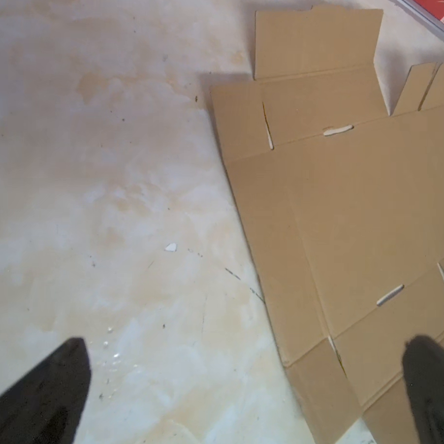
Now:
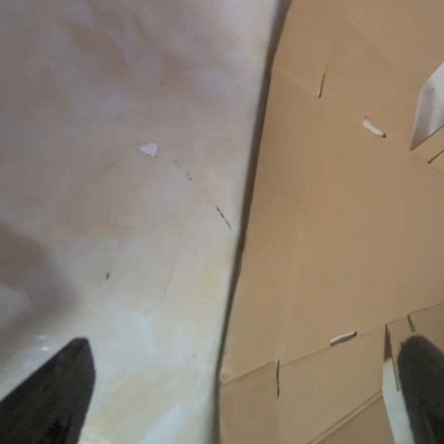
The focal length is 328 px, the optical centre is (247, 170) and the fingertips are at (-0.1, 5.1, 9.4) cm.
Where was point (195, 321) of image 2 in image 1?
[229, 345]
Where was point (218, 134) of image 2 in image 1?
[213, 223]
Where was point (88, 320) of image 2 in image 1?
[158, 354]
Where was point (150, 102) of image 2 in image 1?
[165, 221]
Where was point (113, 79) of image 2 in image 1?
[142, 218]
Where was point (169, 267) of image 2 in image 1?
[201, 313]
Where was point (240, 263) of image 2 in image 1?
[262, 290]
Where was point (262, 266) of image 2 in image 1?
[281, 283]
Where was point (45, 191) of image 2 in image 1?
[121, 287]
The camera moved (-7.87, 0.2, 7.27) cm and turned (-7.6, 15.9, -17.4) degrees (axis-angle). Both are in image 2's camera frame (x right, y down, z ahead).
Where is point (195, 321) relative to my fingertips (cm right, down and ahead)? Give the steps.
Match in image 1: (229, 345)
Lens distortion: small
Without the rotation = (229, 345) rotated by (7.6, -15.9, 17.4) degrees = (92, 276)
Shift in x = 92 - 195 = -103 px
Pixels from centre = 92 - 247 = -155 px
Depth = (focal length * move right - pixels from centre * move ahead) / shift = (328 * (-7.87) - (-155) * 7.27) / (-103) = (-2581.36 - (-1126.85)) / (-103) = -1454.51 / (-103) = 14.1 cm
Right of the camera ~ -2.2 cm
Down from the camera ~ 6.1 cm
From the fingertips = (right, down, depth) - fingertips = (-2.2, 6.1, 14.1) - (-0.1, 5.1, 9.4) = (-2.1, 1.0, 4.7) cm
If I closed now, would that point be between the fingertips? no
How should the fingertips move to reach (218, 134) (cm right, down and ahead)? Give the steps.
Match in image 1: (213, 223)
Lens distortion: small
Without the rotation = (213, 223) rotated by (7.6, -15.9, 17.4) degrees = (109, 154)
Shift in x = 109 - 218 = -109 px
Pixels from centre = 109 - 247 = -138 px
Depth = (focal length * move right - pixels from centre * move ahead) / shift = (328 * (-7.87) - (-138) * 7.27) / (-109) = (-2581.36 - (-1003.26)) / (-109) = -1578.1 / (-109) = 14.5 cm
Right of the camera = (x - centre x) * depth / focal length = (218 - 247) * 14.5 / 328 = -1.3 cm
Down from the camera = (y - centre y) * depth / focal length = (134 - 170) * 14.5 / 328 = -1.6 cm
From the fingertips = (right, down, depth) - fingertips = (-1.3, -1.6, 14.5) - (-0.1, 5.1, 9.4) = (-1.2, -6.7, 5.1) cm
If I closed now, would that point be between the fingertips? no
